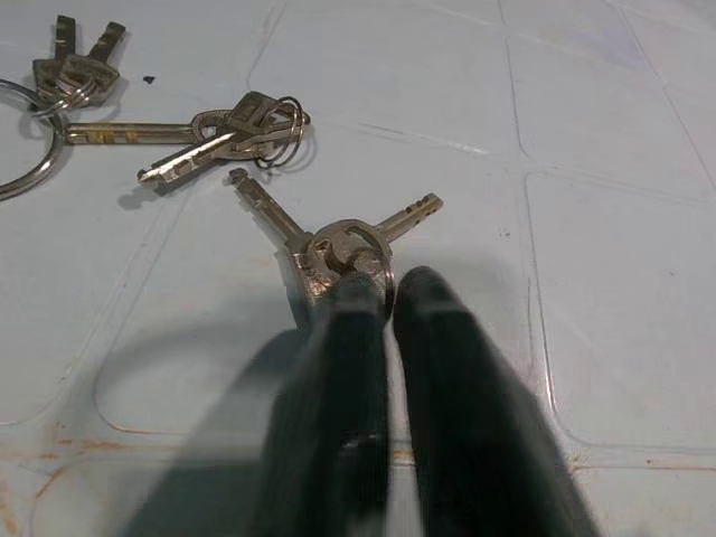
Query: Which one is closer up, the spot at pixel (x=695, y=478) or the spot at pixel (x=611, y=283)?
Result: The spot at pixel (x=695, y=478).
Query: I'd like to know which is nearer the camera: the spot at pixel (x=468, y=43) or the spot at pixel (x=432, y=116).
Result: The spot at pixel (x=432, y=116).
Query: How far away from the viewer does the spot at pixel (x=539, y=383) sit?
Result: 11.9 centimetres.
